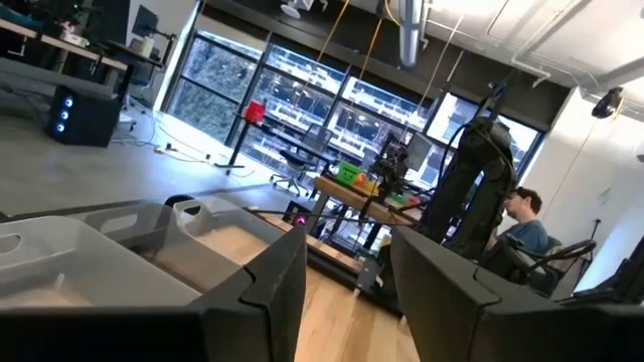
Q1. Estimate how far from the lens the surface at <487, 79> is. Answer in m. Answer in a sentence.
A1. I'd say 4.11 metres.

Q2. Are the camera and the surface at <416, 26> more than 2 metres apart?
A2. yes

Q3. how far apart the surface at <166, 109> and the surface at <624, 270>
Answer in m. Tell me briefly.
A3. Estimated: 5.88 metres.

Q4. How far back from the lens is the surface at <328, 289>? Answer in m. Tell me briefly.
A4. Roughly 0.65 metres.

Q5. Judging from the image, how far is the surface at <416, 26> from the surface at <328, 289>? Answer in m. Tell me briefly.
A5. ~3.41 metres

